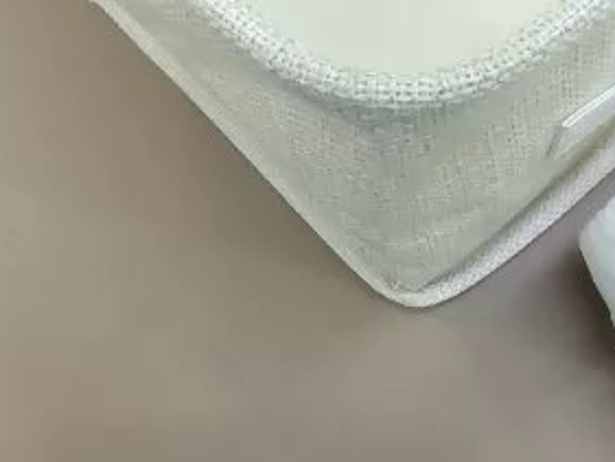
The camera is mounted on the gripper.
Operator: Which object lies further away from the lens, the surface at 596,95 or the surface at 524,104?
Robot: The surface at 596,95
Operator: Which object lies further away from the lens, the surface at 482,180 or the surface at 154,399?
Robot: The surface at 154,399
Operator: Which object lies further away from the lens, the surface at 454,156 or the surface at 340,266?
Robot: The surface at 340,266
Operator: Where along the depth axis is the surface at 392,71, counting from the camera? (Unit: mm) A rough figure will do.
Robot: 264 millimeters
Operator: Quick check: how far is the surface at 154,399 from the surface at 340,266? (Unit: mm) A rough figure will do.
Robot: 75 millimeters
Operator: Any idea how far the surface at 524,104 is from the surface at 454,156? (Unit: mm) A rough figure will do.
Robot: 16 millimeters
